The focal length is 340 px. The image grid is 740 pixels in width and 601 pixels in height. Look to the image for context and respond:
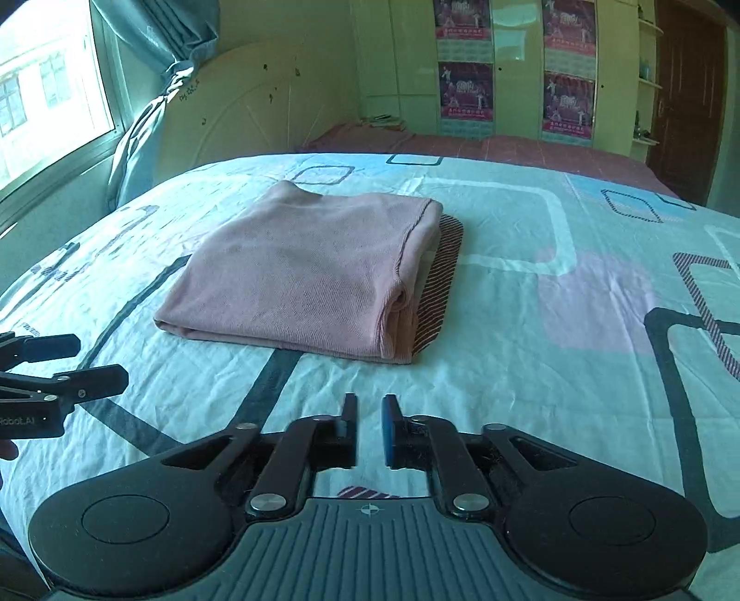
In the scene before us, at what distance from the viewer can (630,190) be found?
0.508m

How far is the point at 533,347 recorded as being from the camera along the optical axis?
0.264m

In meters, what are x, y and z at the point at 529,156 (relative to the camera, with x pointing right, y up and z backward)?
(0.754, 0.779, -1.392)

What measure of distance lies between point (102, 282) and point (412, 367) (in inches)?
18.07

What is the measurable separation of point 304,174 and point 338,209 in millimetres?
258

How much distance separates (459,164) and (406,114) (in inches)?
83.67

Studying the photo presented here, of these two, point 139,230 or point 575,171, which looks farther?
point 575,171

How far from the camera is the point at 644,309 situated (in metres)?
0.281

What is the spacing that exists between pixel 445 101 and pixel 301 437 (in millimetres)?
2679

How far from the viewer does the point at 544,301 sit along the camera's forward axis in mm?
305

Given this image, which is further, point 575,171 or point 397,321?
point 575,171

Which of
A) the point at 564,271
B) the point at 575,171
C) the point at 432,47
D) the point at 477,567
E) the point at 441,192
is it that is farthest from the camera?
the point at 432,47

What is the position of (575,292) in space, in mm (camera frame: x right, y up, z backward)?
(209, 27, -309)

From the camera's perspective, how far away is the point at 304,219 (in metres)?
0.392

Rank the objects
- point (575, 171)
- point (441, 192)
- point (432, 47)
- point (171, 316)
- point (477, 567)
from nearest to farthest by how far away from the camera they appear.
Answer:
point (477, 567) → point (171, 316) → point (441, 192) → point (575, 171) → point (432, 47)

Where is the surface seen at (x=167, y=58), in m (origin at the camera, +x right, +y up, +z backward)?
(-0.688, 0.880, -0.758)

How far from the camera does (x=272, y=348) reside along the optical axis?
286mm

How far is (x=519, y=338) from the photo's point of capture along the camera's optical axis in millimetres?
274

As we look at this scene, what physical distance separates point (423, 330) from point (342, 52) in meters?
2.438

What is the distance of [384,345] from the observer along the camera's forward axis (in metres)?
0.252

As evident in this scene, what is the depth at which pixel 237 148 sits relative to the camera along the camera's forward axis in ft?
4.011

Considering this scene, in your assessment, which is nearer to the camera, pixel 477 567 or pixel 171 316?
pixel 477 567

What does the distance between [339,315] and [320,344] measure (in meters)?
0.028
